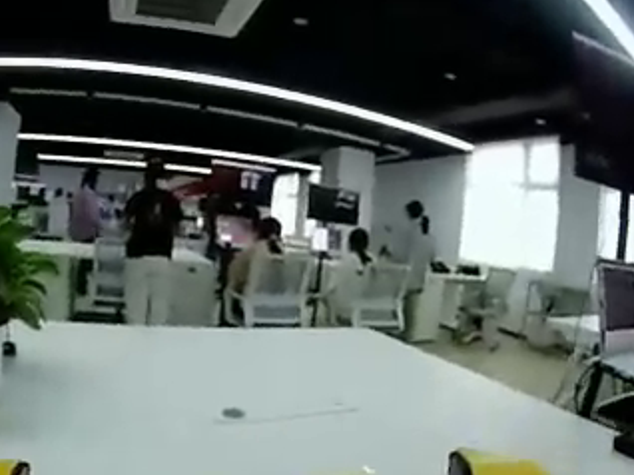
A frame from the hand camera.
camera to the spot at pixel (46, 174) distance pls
It's 4841 mm away.

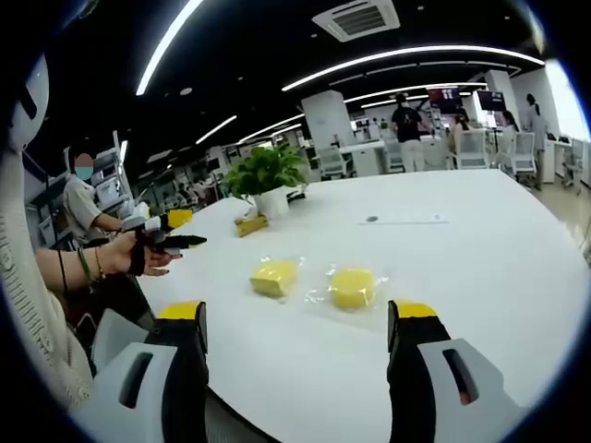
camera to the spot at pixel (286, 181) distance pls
It's 808 mm away.

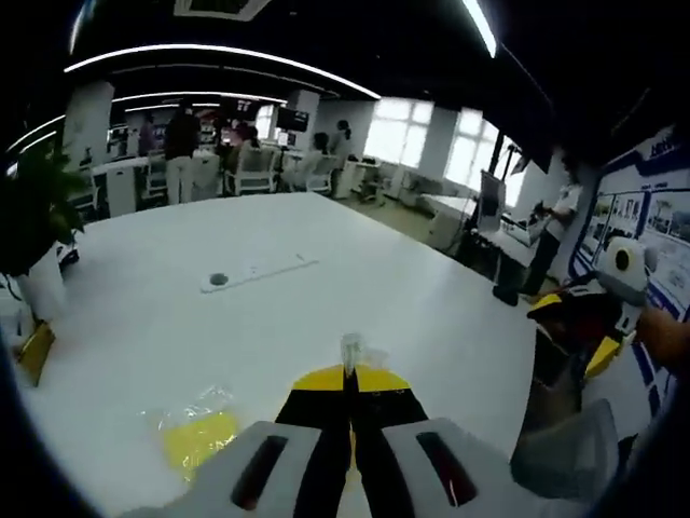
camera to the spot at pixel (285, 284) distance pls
It's 460 mm away.

